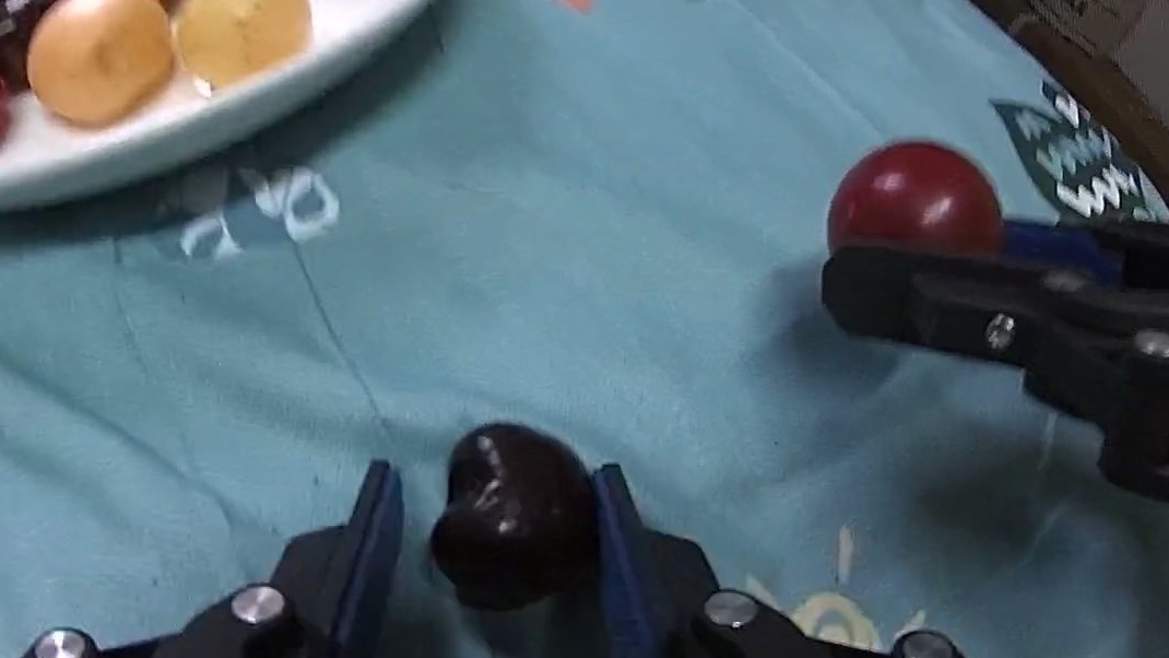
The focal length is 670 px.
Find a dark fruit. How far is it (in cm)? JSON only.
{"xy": [512, 541], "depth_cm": 10.6}
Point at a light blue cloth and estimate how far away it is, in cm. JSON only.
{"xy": [561, 220], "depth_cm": 16.9}
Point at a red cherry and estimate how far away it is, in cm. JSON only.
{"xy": [925, 196], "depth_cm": 10.6}
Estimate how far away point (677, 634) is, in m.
0.076
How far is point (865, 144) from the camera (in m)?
0.204
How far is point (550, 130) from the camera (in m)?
0.188
